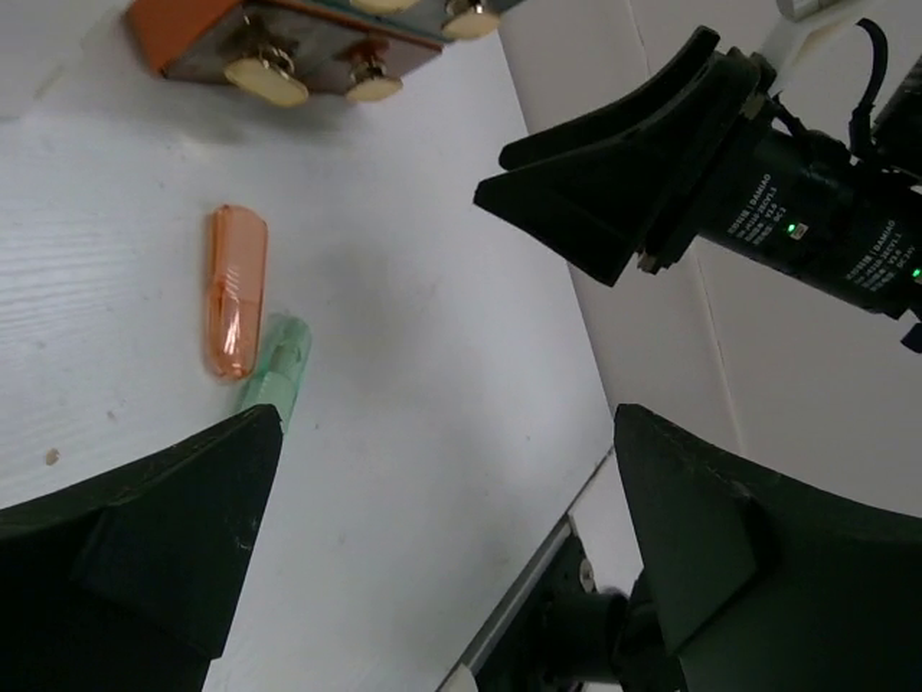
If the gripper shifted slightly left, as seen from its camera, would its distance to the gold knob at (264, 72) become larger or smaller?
smaller
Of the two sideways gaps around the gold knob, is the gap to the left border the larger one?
no
